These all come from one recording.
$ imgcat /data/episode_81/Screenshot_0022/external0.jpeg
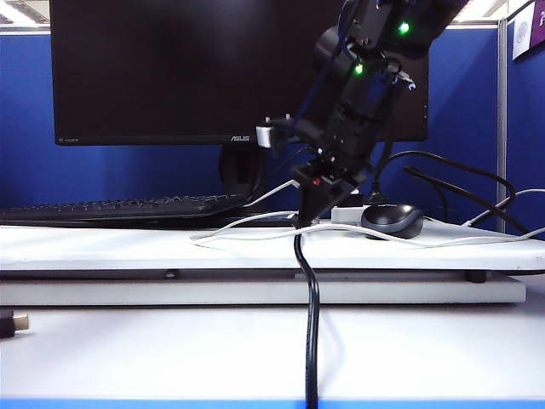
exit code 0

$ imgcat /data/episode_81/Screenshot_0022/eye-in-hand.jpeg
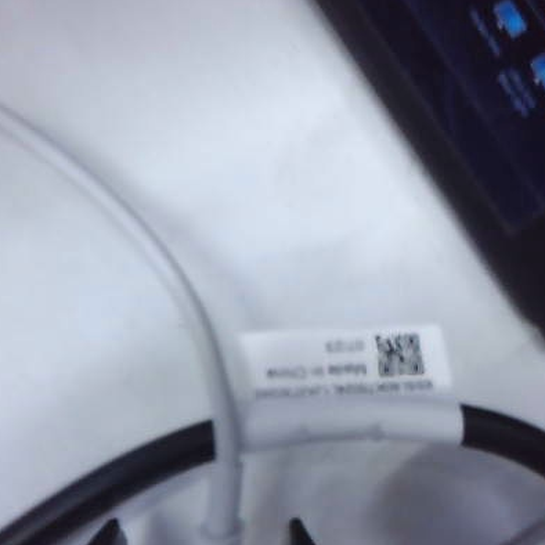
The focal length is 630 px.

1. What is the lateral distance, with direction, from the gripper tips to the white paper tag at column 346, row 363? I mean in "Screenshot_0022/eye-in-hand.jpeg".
2.2 cm right, more or less.
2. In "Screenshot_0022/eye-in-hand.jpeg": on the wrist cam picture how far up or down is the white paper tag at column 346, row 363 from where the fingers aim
Nudge it 1.5 cm up.
